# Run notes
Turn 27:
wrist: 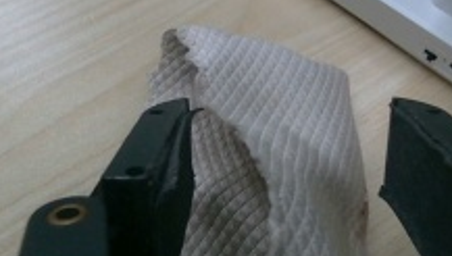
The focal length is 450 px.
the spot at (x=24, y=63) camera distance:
17.6 centimeters
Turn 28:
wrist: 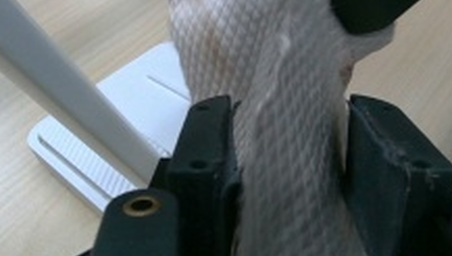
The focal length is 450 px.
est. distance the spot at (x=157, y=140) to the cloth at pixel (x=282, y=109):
17.0 centimeters
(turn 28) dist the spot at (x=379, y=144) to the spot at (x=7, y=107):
30.0 centimeters
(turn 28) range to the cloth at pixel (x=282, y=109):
9.0 centimeters
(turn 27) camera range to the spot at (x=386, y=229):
13.3 centimeters
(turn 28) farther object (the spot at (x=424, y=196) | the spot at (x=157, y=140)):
The spot at (x=157, y=140)
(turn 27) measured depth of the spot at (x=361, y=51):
17.6 centimeters
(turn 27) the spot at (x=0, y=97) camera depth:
16.7 centimeters
